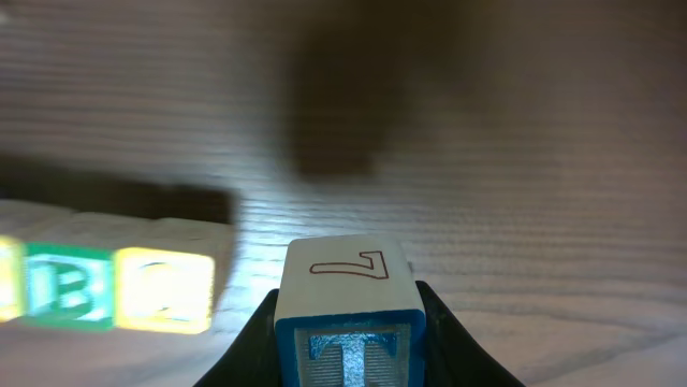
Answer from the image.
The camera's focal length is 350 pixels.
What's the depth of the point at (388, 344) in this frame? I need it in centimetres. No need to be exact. 7 cm
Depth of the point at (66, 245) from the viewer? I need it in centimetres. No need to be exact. 11 cm
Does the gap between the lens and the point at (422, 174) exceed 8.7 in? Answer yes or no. No
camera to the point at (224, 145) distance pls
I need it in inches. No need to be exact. 5 in
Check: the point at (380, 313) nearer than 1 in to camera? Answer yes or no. No
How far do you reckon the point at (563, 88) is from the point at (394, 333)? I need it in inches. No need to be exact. 5 in
